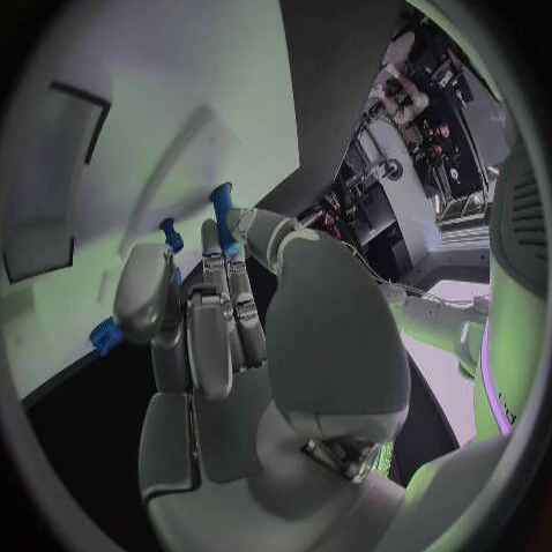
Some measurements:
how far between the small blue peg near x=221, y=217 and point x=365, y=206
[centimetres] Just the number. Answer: 143.3
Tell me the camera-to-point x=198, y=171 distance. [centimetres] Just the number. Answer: 8.8
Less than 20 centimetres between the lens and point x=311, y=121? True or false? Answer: true
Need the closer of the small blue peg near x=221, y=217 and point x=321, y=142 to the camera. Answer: small blue peg near x=221, y=217
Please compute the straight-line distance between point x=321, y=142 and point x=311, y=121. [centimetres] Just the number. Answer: 6.6
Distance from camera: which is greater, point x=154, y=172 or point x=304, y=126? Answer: point x=304, y=126
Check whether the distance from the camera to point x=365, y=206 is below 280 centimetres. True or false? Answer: true
